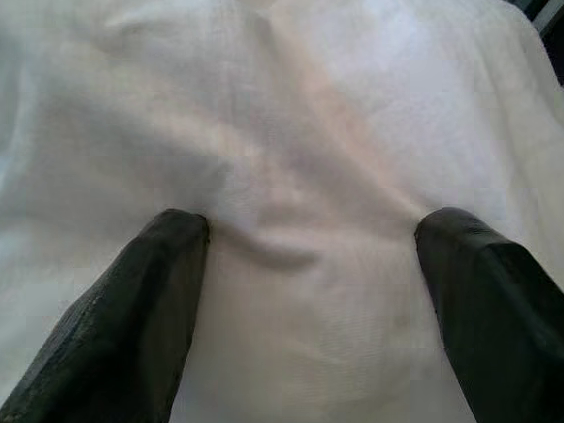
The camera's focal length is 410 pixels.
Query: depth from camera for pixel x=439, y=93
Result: The camera is 11.1 cm from pixel x=439, y=93.
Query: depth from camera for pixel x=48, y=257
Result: The camera is 10.0 cm from pixel x=48, y=257.
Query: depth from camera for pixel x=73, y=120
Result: The camera is 9.2 cm from pixel x=73, y=120.
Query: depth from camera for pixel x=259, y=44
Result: The camera is 10.3 cm from pixel x=259, y=44.
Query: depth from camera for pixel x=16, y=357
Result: The camera is 9.3 cm from pixel x=16, y=357.
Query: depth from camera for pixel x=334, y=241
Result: The camera is 9.8 cm from pixel x=334, y=241.
